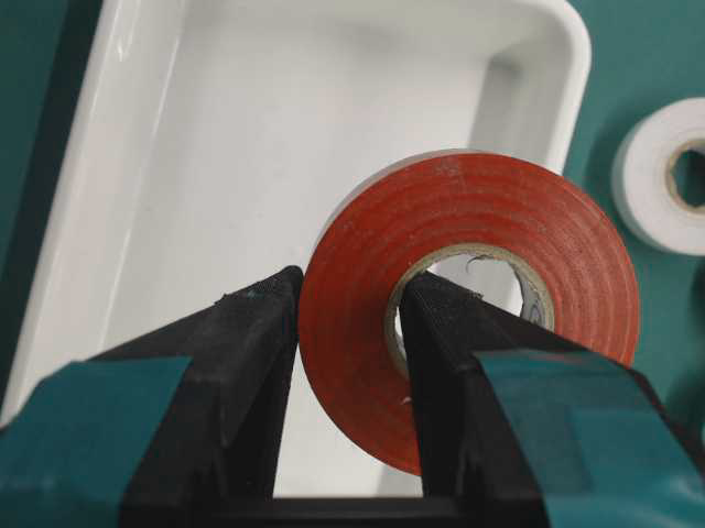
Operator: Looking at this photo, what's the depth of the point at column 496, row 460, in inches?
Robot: 3.0 in
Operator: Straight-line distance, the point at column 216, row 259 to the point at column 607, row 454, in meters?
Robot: 0.311 m
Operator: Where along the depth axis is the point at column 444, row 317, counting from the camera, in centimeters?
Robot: 12.3 cm
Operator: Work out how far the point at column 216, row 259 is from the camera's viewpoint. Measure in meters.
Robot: 0.372 m
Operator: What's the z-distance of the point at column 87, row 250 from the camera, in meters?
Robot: 0.348 m
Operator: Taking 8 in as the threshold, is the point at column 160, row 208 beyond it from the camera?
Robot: yep
